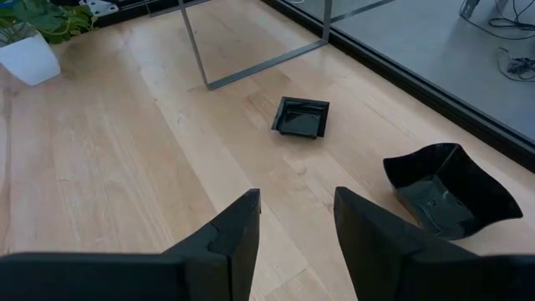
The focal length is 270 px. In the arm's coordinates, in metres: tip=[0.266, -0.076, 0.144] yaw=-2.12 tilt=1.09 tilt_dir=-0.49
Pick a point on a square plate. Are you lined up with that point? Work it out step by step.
Square plate: pixel (299, 120)
Where the gripper would land if it went straight down: (300, 295)
Offset right in the picture ≈ 0.014 m
Offset up in the picture ≈ 0.196 m
Picture right, in the arm's axes = (cos(yaw), sin(yaw)) = (cos(-2.12), sin(-2.12)) = (-0.522, -0.853)
Picture up, in the arm's axes = (-sin(yaw), cos(yaw)) = (0.853, -0.522)
Move = offset right × picture right + offset up × picture up = 0.014 × (-0.522, -0.853) + 0.196 × (0.853, -0.522) = (0.160, -0.114) m
New position = tip + move = (0.266, -0.076) + (0.160, -0.114) = (0.426, -0.190) m
Length of the move = √(0.160² + (-0.114)²) = 0.196 m
Lined up (within 0.02 m)? 0.196 ≥ 0.02, so no
